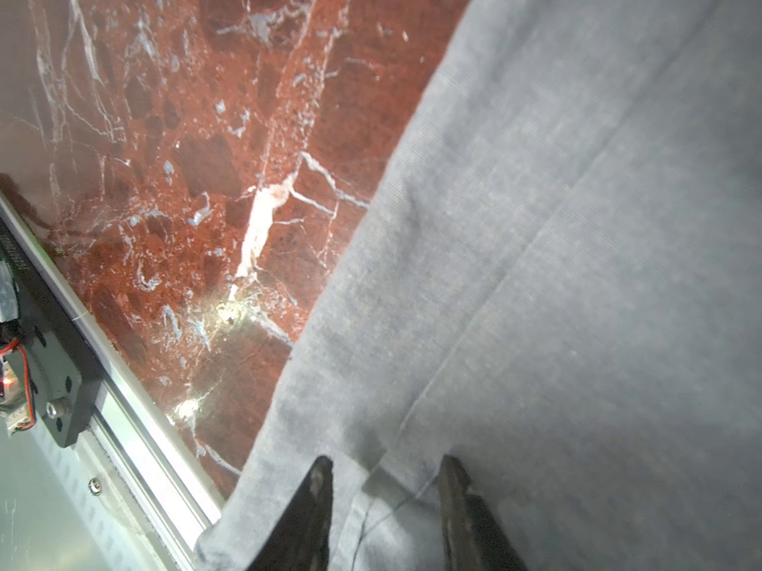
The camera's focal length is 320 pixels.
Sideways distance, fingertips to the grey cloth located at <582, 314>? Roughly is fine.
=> 48 mm to the right
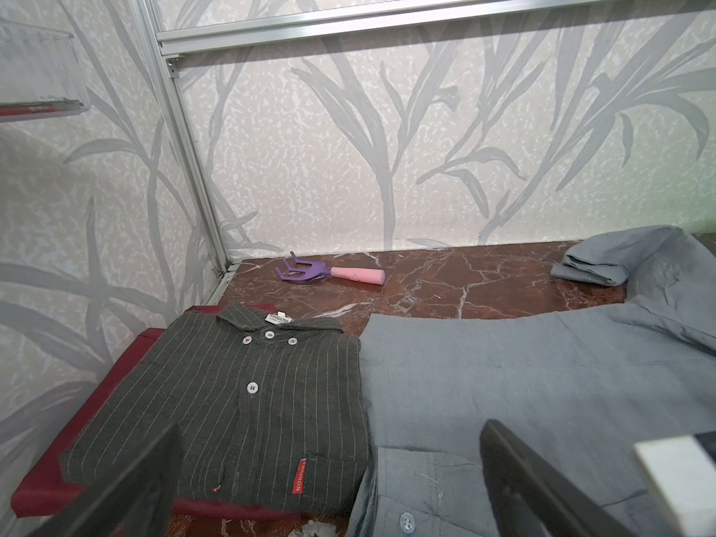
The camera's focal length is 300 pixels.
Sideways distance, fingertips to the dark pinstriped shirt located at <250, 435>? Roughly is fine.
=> 72 mm to the left
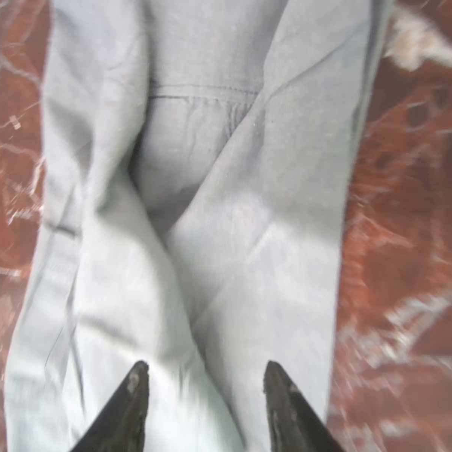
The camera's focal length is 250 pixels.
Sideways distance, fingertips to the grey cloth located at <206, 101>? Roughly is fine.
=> 4 mm to the right
